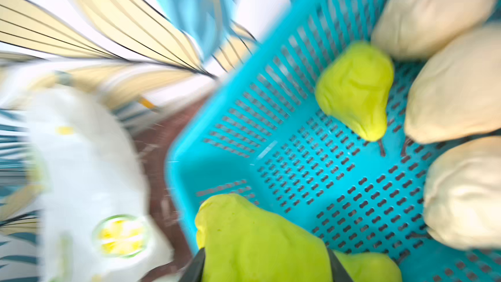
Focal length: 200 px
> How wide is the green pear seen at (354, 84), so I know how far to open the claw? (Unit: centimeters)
6.5 centimeters.
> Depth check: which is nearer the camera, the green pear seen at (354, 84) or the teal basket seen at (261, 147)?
The green pear.
